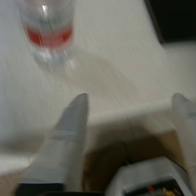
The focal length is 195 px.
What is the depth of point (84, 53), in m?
0.34
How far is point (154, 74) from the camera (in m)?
0.36
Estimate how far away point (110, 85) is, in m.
0.34
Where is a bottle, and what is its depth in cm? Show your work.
Position in the image: (49, 32)
Edge pixels: (26, 35), (72, 35)
Apparent size = 72 - 26 = 46 px
Physical size ~ 6.0 cm
Depth = focal length * physical size / apparent size = 195 * 6.0 / 46 = 25.4 cm
